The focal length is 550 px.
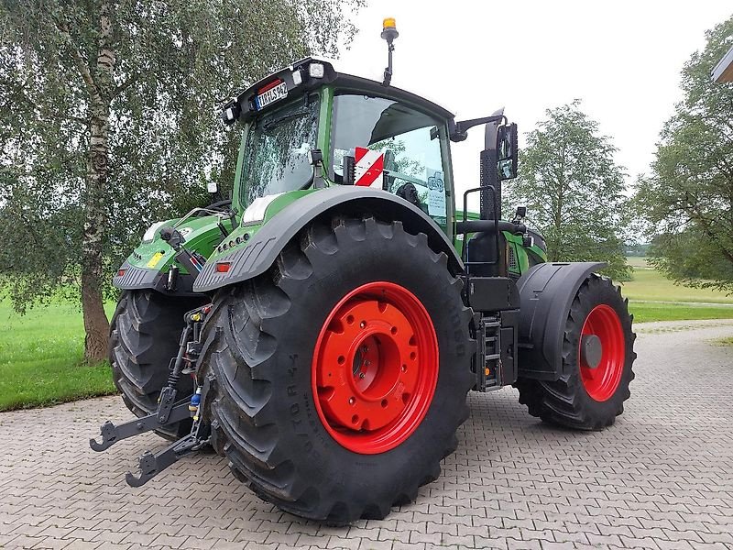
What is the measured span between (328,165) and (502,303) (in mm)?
1713

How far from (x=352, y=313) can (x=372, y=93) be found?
1.56m

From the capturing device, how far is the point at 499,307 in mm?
4082

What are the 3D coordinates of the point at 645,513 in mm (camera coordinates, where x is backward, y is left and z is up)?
(-2949, -1502, -1285)

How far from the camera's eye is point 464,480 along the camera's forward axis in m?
3.47

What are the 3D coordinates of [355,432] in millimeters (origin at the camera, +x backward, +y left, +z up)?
(-3057, 59, -877)

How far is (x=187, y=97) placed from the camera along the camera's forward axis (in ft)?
25.1

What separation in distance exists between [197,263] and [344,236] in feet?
4.36

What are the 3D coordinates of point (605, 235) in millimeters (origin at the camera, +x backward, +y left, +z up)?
(-20250, -8820, 1473)

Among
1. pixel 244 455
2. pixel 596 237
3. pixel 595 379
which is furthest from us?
pixel 596 237

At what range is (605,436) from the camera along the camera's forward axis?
446 centimetres

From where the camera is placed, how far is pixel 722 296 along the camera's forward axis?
1305 inches

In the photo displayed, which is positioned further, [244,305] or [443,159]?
[443,159]

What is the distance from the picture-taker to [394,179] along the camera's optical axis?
379cm

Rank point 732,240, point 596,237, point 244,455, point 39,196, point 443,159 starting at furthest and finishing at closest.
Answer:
point 596,237
point 732,240
point 39,196
point 443,159
point 244,455

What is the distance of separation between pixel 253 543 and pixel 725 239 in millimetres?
12903

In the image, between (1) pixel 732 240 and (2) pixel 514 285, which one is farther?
(1) pixel 732 240

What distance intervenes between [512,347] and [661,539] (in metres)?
1.68

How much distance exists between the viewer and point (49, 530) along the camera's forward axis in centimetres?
282

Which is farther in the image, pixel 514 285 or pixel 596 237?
pixel 596 237

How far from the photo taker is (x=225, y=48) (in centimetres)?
762

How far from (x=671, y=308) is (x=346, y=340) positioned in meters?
23.5

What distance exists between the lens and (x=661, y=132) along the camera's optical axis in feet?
51.6
